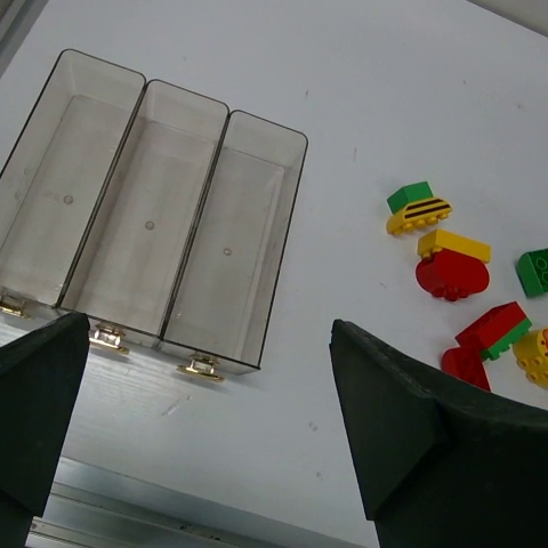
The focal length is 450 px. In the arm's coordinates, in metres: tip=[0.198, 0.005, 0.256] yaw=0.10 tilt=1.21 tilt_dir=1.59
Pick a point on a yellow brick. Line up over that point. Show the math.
Yellow brick: pixel (436, 240)
Going straight down, the gripper lands at: (151, 388)
Offset right in the image ≈ 0.272 m
Offset up in the image ≈ 0.151 m
Image right, in the arm's axes = (cos(yaw), sin(yaw)) = (cos(0.10), sin(0.10)) = (0.995, 0.100)
Image up, in the arm's axes = (-sin(yaw), cos(yaw)) = (-0.100, 0.995)
Move = offset right * image right + offset up * image up = 0.272 * (0.995, 0.100) + 0.151 * (-0.100, 0.995) = (0.256, 0.177) m
Target = tip + move = (0.198, 0.005) + (0.256, 0.177) = (0.454, 0.182) m
Distance to move = sqrt(0.256^2 + 0.177^2) = 0.311 m
Lined up to begin with (within 0.02 m)? 0.311 >= 0.02, so no
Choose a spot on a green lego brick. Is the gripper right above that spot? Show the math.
Green lego brick: pixel (419, 191)
Going straight down, the gripper lands at: (151, 388)
Offset right in the image ≈ 0.259 m
Offset up in the image ≈ 0.203 m
Image right, in the arm's axes = (cos(yaw), sin(yaw)) = (cos(0.10), sin(0.10)) = (0.995, 0.100)
Image up, in the arm's axes = (-sin(yaw), cos(yaw)) = (-0.100, 0.995)
Move = offset right * image right + offset up * image up = 0.259 * (0.995, 0.100) + 0.203 * (-0.100, 0.995) = (0.237, 0.228) m
Target = tip + move = (0.198, 0.005) + (0.237, 0.228) = (0.435, 0.233) m
Distance to move = sqrt(0.237^2 + 0.228^2) = 0.329 m
Lined up (within 0.02 m)? 0.329 >= 0.02, so no
